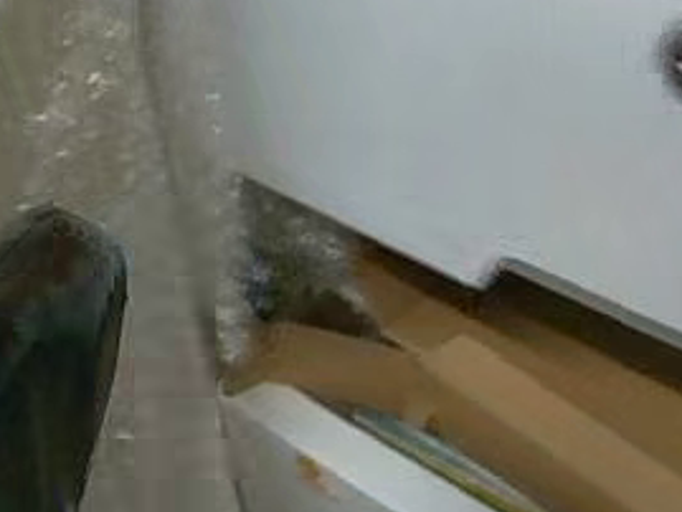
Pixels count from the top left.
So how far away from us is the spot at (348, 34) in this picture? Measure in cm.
33.0 centimeters
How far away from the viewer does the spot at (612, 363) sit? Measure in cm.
44.3 centimeters
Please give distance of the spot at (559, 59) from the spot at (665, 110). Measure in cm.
3.3 centimeters
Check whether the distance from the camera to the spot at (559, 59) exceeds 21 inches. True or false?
false
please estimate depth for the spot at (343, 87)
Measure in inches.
13.6 inches
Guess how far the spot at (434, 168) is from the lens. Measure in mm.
344 millimeters
